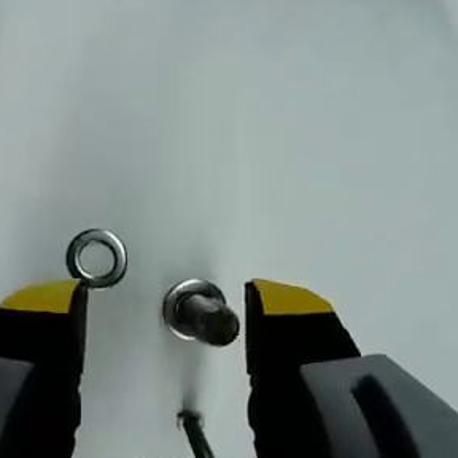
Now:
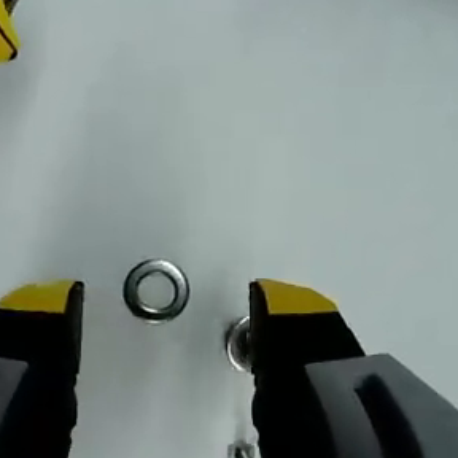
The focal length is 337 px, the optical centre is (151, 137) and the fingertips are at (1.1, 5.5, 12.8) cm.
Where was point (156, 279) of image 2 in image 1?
[96, 248]
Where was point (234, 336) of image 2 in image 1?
[171, 302]
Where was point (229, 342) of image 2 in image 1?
[167, 309]
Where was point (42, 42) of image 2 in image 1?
out of view
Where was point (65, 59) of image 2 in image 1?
[18, 49]
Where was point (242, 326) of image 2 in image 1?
[179, 293]
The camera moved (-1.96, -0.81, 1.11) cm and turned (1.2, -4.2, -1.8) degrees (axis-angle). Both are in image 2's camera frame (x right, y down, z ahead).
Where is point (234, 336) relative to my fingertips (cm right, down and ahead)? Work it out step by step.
In image 1: (171, 302)
Lens distortion: too large to triangulate
Estimated depth ≈ 15.0 cm
Right of the camera ≈ 4.3 cm
Down from the camera ≈ 10.4 cm
From the fingertips = (right, down, depth) − fingertips = (4.3, 10.4, 15.0) − (1.1, 5.5, 12.8) = (3.2, 4.9, 2.2) cm
Would the fingertips close on that exact spot? no
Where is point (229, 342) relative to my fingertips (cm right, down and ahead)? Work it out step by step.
In image 1: (167, 309)
Lens distortion: too large to triangulate
Estimated depth ≈ 15.0 cm
Right of the camera ≈ 4.1 cm
Down from the camera ≈ 10.8 cm
From the fingertips = (right, down, depth) − fingertips = (4.1, 10.8, 15.0) − (1.1, 5.5, 12.8) = (3.0, 5.3, 2.2) cm
Would the fingertips close on that exact spot? no
